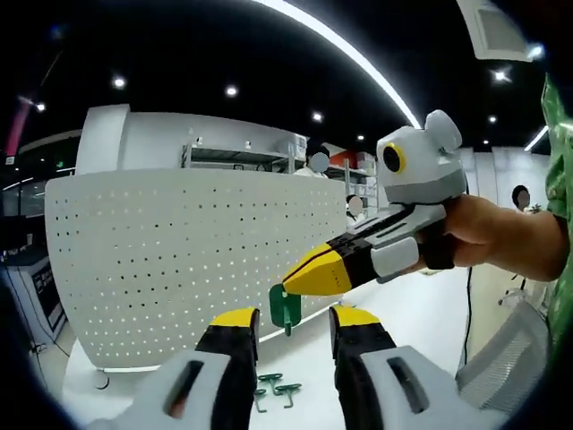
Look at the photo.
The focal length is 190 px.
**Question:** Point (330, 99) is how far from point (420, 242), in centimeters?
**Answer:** Around 349.4 cm.

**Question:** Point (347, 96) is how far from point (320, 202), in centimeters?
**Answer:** Around 319.5 cm.

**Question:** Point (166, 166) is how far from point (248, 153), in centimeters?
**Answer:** Around 121.1 cm.

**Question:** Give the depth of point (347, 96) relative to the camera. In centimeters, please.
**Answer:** Point (347, 96) sits about 269.5 cm away.

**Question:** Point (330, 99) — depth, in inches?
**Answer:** Point (330, 99) sits about 111.0 in away.

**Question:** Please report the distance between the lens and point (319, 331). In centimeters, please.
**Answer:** Somewhere near 39.7 cm.

